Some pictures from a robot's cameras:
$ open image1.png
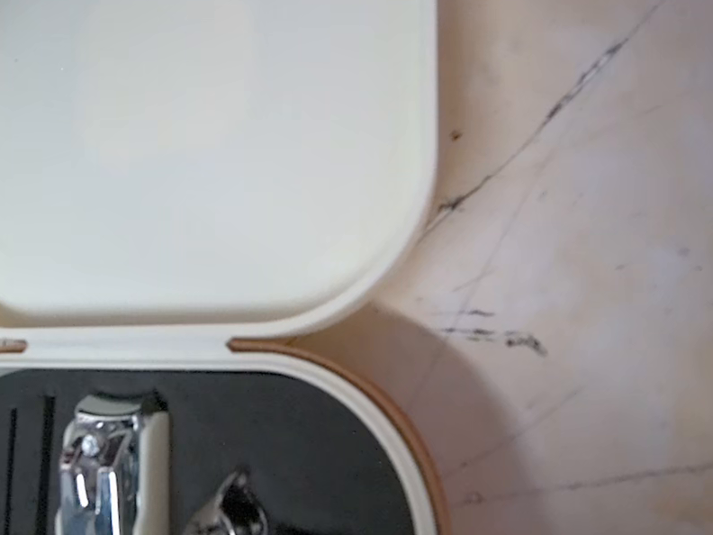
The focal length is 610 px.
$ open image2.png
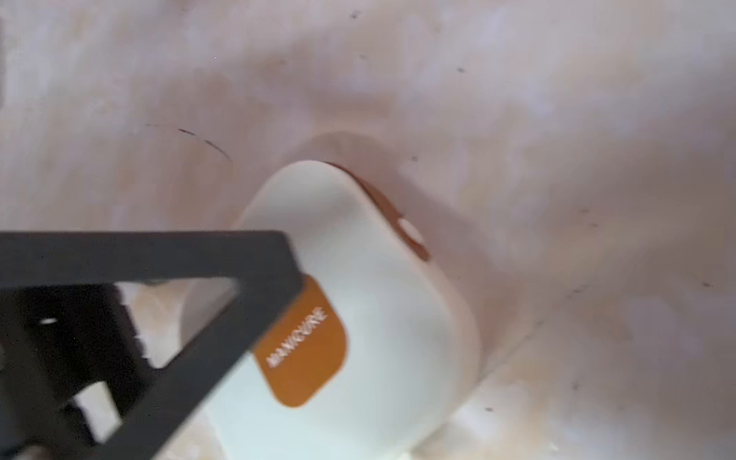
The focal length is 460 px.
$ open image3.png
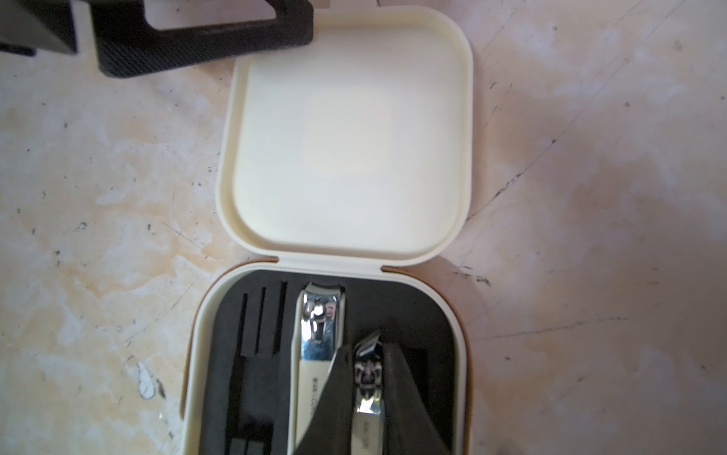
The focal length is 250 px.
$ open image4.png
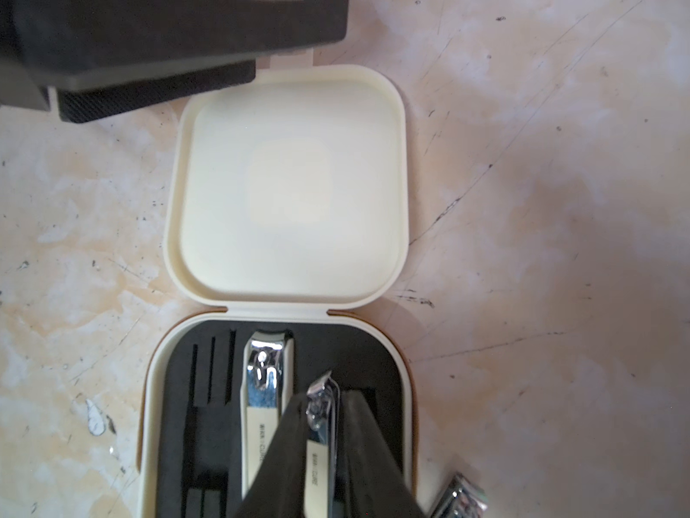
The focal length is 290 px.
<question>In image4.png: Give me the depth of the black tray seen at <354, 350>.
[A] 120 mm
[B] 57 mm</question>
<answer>A</answer>
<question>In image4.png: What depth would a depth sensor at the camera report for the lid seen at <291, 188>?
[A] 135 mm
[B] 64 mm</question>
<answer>A</answer>
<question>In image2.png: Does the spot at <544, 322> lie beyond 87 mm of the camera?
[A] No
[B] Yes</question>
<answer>B</answer>
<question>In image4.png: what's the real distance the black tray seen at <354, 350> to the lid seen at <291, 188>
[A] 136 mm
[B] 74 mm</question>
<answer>B</answer>
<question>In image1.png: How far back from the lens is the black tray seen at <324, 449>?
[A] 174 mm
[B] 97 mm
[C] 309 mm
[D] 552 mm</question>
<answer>B</answer>
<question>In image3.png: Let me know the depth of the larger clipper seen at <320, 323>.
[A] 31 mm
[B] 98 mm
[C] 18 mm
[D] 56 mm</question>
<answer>B</answer>
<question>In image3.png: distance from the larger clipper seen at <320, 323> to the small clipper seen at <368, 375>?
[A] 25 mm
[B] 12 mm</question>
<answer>A</answer>
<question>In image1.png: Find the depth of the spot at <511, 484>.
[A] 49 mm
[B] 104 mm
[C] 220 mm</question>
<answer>B</answer>
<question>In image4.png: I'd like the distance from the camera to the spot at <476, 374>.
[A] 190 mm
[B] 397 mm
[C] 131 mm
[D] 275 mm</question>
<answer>C</answer>
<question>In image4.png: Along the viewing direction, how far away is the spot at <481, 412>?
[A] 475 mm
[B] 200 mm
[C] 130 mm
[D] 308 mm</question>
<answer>C</answer>
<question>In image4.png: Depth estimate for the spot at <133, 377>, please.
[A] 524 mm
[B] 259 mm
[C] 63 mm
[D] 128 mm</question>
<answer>D</answer>
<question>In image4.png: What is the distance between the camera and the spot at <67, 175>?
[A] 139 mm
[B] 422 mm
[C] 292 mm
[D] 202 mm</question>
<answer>A</answer>
